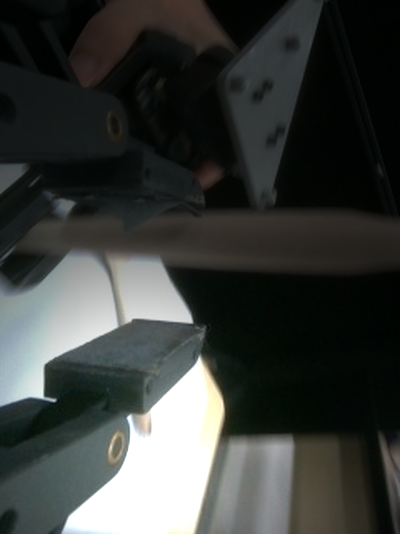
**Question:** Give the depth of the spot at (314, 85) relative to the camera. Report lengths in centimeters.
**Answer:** 84.0cm.

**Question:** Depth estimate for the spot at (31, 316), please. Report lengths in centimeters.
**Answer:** 35.1cm.

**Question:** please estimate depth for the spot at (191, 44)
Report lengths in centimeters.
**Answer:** 16.3cm.

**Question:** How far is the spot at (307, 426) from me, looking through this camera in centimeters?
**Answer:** 136.1cm.

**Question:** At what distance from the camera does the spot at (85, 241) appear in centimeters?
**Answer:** 15.3cm.

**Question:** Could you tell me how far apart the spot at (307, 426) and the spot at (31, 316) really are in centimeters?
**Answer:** 126.4cm.

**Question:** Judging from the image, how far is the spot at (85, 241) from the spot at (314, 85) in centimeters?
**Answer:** 87.2cm.

